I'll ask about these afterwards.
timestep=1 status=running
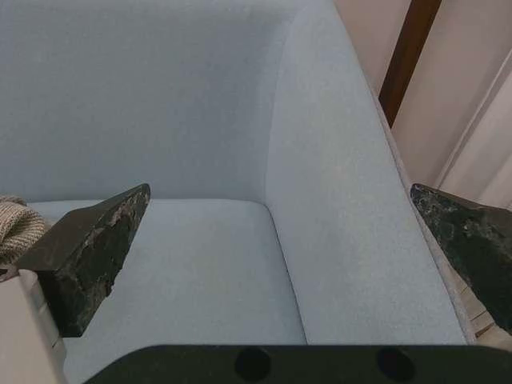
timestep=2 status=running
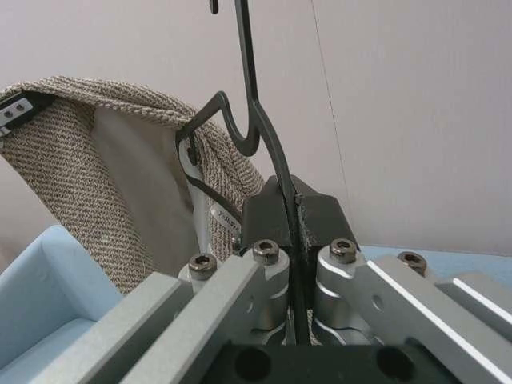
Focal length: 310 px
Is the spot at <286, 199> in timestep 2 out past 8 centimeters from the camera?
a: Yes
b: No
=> a
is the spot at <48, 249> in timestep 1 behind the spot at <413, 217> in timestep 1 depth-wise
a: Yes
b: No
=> b
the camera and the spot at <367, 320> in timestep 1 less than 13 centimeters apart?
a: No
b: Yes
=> a
